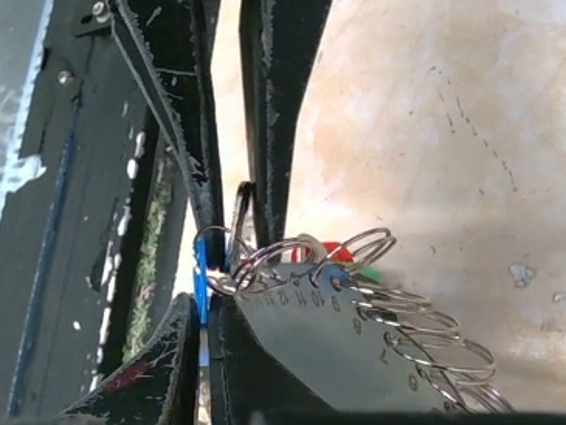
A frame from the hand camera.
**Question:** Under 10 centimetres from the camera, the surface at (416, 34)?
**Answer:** no

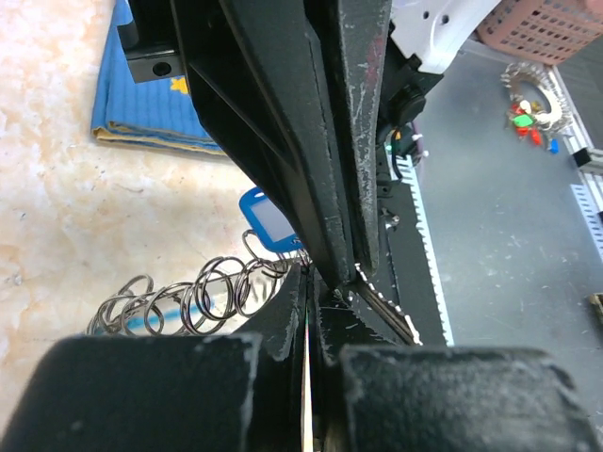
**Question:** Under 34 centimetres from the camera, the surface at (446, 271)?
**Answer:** no

